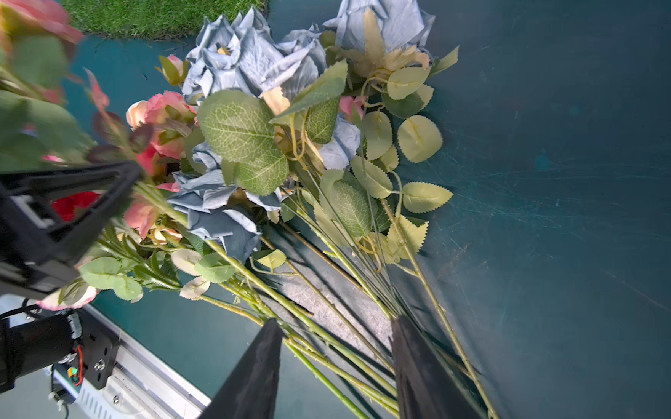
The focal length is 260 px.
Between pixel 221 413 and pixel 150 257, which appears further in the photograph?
pixel 150 257

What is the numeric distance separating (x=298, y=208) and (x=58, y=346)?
16.88 inches

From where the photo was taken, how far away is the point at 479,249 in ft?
0.75

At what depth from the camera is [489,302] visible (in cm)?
22.5

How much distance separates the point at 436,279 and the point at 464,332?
45 mm

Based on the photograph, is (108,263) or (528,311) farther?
(108,263)

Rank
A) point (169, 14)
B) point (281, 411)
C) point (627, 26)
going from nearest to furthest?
point (627, 26), point (281, 411), point (169, 14)

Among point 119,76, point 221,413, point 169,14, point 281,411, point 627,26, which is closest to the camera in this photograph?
point 221,413

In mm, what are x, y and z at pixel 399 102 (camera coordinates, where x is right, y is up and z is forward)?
(60, 95, 236)

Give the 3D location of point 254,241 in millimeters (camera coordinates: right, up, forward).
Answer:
(-80, -28, 253)

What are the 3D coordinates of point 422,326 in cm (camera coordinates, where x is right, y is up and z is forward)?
(7.9, -9.8, 24.1)

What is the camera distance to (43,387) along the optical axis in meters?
0.40

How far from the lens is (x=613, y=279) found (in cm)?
20.0

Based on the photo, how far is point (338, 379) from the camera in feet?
0.87

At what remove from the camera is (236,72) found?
14.4 centimetres

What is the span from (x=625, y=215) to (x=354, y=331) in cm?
23.5

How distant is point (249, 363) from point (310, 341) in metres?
0.21

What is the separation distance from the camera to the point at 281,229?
0.962ft

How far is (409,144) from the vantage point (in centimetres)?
24.2

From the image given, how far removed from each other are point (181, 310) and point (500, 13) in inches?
18.48

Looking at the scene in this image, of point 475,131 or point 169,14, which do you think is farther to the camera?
point 169,14

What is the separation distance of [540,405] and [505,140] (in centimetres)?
19.9

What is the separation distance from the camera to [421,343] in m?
0.09
